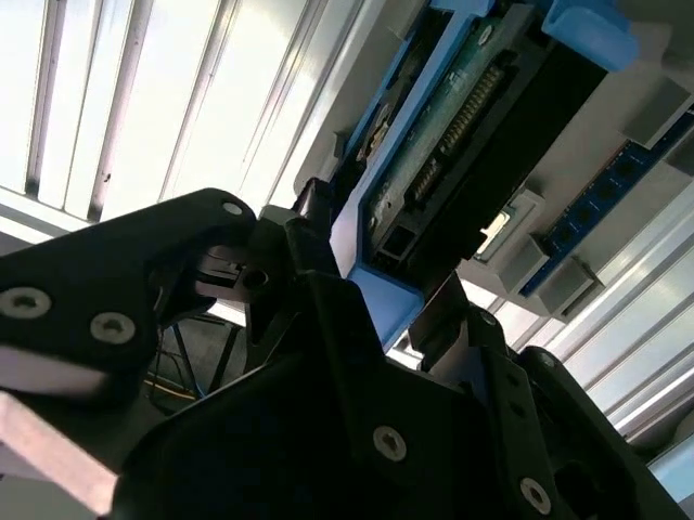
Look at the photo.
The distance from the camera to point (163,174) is 26.9 centimetres.
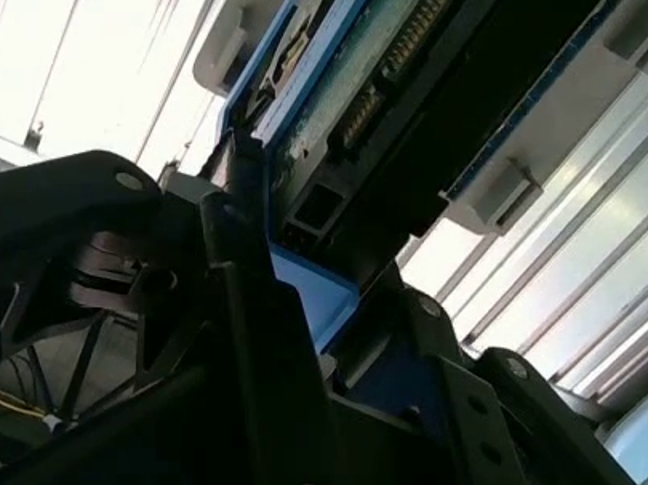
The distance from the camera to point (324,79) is 14.5 centimetres.
